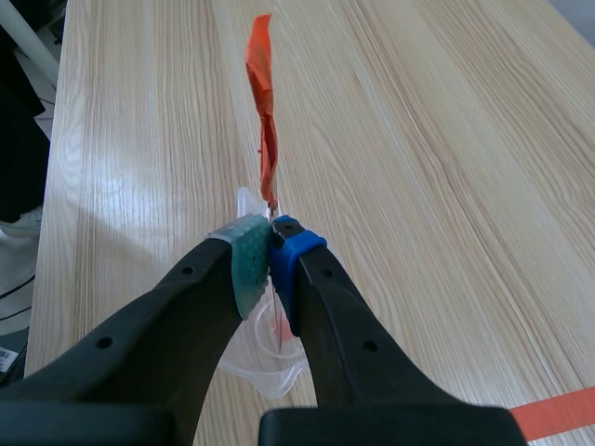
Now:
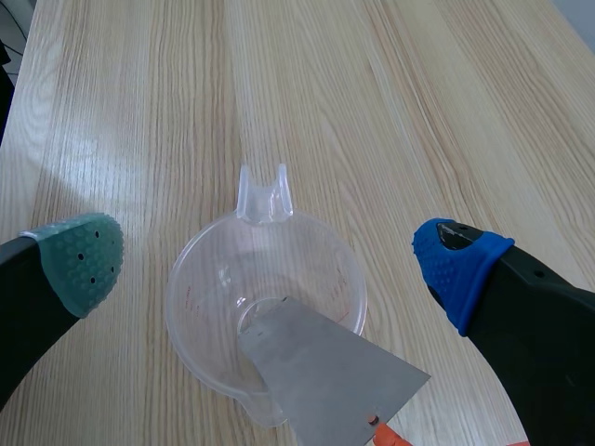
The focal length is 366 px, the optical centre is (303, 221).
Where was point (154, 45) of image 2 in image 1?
[161, 86]
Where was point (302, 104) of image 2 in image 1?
[296, 120]
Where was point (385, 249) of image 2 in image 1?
[381, 244]
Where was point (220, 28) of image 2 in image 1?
[217, 61]
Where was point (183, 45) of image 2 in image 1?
[186, 81]
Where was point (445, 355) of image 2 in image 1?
[443, 334]
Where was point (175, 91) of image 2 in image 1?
[183, 124]
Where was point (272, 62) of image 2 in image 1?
hidden
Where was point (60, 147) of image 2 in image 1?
[92, 187]
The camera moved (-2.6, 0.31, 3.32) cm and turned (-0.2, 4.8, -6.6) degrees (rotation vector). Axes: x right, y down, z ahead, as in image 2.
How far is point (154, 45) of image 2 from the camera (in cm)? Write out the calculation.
Match in image 1: (161, 86)
Lens distortion: small
Without the rotation = (161, 86) rotated by (0.2, -4.8, 6.6) degrees = (142, 62)
Disparity in y = 62 - 45 = 17 px
Pixels from centre = 62 - 221 = -159 px
Depth = (focal length × move down - pixels from centre × move ahead) / disparity = (366 × 0.31 - (-159) × 3.32) / 17 = (113.46 - (-527.88)) / 17 = 641.34 / 17 = 37.7 cm
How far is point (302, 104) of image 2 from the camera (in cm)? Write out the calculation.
Match in image 1: (296, 120)
Lens distortion: small
Without the rotation = (296, 120) rotated by (0.2, -4.8, 6.6) degrees = (277, 116)
Disparity in x = 277 - 302 = -25 px
Pixels from centre = 277 - 303 = -26 px
Depth = (focal length × move right - pixels from centre × move ahead) / disparity = (366 × (-2.6) - (-26) × 3.32) / (-25) = (-951.6 - (-86.32)) / (-25) = -865.28 / (-25) = 34.6 cm
